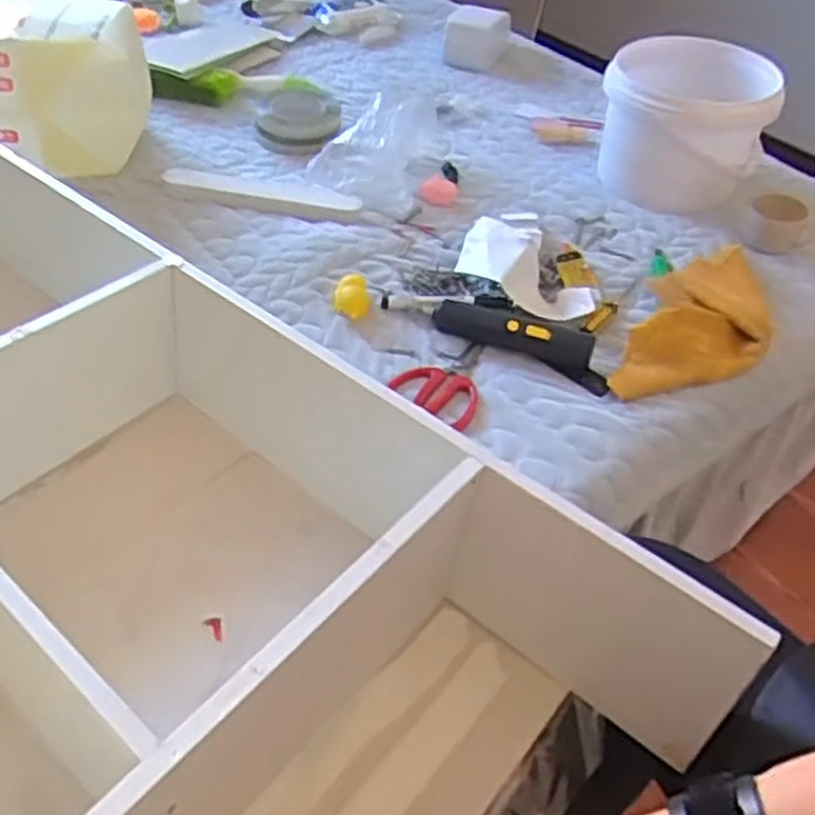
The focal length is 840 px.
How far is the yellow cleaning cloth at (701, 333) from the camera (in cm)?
86.2
